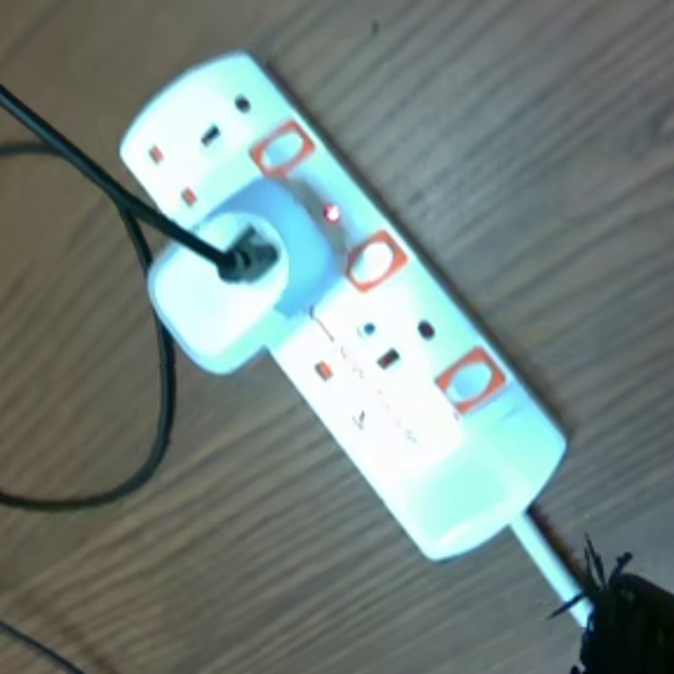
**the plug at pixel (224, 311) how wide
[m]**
Around 0.06 m.

